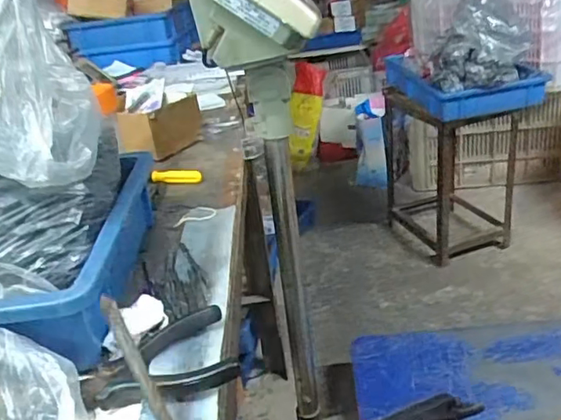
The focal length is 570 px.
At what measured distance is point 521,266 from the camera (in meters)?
1.56

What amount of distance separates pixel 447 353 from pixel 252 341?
413mm

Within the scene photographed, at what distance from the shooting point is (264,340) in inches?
49.69

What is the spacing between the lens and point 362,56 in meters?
2.69

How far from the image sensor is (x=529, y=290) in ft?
4.80

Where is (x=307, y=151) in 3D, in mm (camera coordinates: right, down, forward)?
(116, -250, 2425)

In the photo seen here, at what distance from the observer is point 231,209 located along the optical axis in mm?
626

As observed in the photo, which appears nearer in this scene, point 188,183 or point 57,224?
point 57,224

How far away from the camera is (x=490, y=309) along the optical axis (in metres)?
1.42

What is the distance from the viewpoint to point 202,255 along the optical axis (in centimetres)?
54.5

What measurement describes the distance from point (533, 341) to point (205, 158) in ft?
2.53

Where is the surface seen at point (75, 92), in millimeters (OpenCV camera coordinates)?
(-170, -97, 469)

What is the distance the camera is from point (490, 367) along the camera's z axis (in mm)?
1083

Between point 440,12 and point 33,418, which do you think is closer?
point 33,418

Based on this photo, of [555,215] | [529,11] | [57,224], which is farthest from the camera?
[555,215]

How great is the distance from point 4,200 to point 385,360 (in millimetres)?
879

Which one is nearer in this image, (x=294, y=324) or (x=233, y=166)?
(x=233, y=166)

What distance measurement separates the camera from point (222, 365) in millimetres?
364

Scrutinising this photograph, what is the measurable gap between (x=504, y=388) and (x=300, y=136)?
1548mm

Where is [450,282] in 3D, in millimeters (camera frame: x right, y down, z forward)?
(468, 199, 1557)

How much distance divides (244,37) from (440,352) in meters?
0.77

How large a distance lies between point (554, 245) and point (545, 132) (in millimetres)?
479

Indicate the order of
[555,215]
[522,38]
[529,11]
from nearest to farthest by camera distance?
[522,38] < [529,11] < [555,215]
